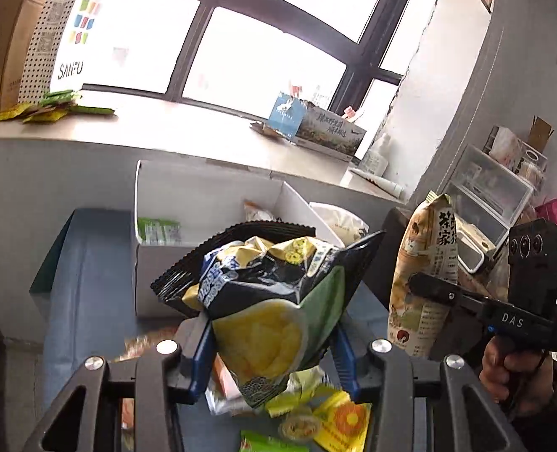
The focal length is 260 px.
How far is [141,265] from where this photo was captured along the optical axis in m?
0.23

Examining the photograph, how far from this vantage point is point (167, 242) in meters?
0.39

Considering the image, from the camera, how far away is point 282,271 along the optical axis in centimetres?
9.3

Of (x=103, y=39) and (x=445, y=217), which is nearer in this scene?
(x=445, y=217)

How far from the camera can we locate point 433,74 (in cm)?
71.1

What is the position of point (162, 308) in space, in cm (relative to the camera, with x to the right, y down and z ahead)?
(-14.4, 10.2, 28.5)

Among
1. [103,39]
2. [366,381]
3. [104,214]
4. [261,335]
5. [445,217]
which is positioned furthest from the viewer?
[103,39]

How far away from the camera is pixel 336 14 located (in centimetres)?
83.3

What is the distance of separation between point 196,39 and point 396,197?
2.991 feet

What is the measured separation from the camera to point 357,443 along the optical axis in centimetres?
21.7

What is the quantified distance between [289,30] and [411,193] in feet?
2.58

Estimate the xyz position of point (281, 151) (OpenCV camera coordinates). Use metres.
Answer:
(0.007, -0.204, 0.692)

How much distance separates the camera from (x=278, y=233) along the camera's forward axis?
135 mm

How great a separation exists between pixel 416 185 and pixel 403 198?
71 millimetres

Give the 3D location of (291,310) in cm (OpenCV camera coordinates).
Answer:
(0.4, 2.8, 8.1)

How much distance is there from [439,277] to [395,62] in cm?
114.8

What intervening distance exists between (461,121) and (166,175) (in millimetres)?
907

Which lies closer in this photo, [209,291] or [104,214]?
[209,291]

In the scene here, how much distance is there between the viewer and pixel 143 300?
0.27 m

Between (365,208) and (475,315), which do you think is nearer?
(475,315)

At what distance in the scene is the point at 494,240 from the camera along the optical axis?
69.3cm

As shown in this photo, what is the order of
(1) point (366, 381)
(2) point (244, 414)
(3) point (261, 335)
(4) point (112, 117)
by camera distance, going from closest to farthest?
(1) point (366, 381)
(3) point (261, 335)
(2) point (244, 414)
(4) point (112, 117)
